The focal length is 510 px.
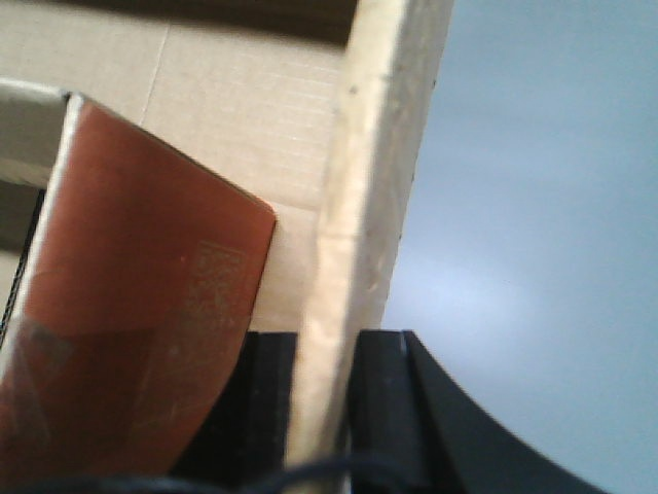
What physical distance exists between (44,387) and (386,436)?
0.094m

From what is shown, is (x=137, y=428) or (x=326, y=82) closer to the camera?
(x=137, y=428)

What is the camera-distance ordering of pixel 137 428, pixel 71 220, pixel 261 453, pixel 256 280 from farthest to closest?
1. pixel 256 280
2. pixel 137 428
3. pixel 71 220
4. pixel 261 453

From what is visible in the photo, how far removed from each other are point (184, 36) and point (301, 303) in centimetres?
16.7

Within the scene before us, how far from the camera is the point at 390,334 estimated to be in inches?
4.08

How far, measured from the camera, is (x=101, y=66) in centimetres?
29.7

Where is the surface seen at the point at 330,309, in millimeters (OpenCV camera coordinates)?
(0, 15, 94)

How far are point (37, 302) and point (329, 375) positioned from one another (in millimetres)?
77

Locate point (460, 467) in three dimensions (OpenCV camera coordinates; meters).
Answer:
(0.017, 0.030, 0.065)

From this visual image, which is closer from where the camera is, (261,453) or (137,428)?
(261,453)

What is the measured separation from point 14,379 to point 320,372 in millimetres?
79

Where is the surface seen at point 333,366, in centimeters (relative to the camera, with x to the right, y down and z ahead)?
(0.1, 2.4, 9.1)

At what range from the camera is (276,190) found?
273mm

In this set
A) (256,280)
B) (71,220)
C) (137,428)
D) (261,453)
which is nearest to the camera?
(261,453)

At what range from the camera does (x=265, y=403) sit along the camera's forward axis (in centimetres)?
8.9

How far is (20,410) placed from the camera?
12.4cm

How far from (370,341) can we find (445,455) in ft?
0.114

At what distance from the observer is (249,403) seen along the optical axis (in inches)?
3.50

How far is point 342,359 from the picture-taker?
9.4cm

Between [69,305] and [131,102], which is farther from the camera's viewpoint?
[131,102]

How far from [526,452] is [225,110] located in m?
0.248

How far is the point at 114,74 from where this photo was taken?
294 mm

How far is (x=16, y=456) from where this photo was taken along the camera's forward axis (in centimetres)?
12.7
